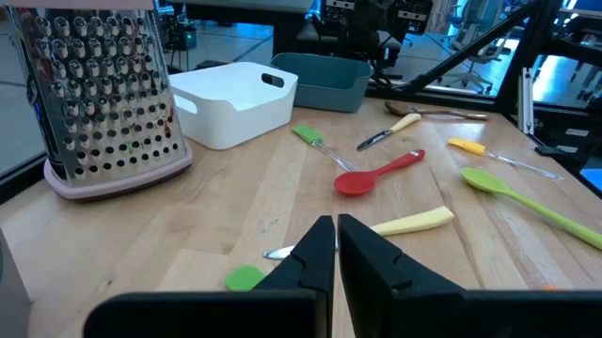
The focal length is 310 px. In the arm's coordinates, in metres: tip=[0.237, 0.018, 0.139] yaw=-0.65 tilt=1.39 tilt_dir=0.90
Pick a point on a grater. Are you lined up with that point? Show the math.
Grater: pixel (99, 94)
Where the gripper would land if lowered vertically: below the image
Offset right in the image ≈ -0.203 m
Offset up in the image ≈ 0.200 m
Image right, in the arm's axes = (cos(yaw), sin(yaw)) = (cos(-0.65), sin(-0.65)) = (0.796, -0.605)
Image up, in the arm's axes = (-sin(yaw), cos(yaw)) = (0.605, 0.796)
Move = offset right · image right + offset up · image up = -0.203 · (0.796, -0.605) + 0.200 · (0.605, 0.796) = (-0.041, 0.282) m
Goal = tip + move = (0.237, 0.018) + (-0.041, 0.282) = (0.196, 0.300) m
Distance to move = √((-0.041)² + 0.282²) = 0.285 m
Lined up (within 0.02 m)? 0.285 ≥ 0.02, so no
